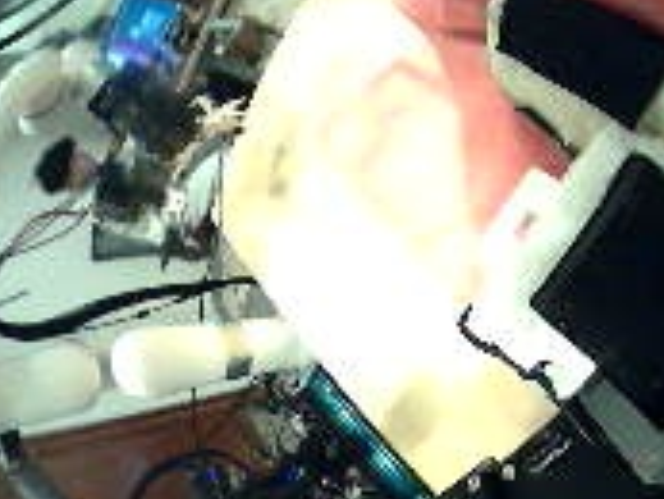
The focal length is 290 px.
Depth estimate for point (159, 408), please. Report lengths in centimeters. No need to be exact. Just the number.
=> 139
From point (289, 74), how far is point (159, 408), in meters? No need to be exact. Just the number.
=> 1.73
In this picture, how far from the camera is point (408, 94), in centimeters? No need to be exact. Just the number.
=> 35
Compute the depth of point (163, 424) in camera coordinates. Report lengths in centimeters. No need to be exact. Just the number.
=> 134
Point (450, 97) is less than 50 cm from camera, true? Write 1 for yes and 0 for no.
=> 1
